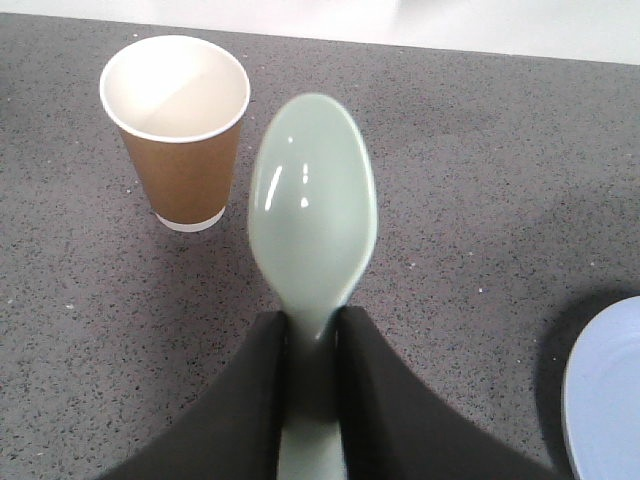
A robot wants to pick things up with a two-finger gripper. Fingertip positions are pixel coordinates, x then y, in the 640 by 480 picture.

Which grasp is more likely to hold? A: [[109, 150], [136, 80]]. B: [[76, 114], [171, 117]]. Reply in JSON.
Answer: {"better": "B", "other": "finger_hits_object"}

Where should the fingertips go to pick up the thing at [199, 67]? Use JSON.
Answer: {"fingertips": [[95, 132], [234, 169]]}

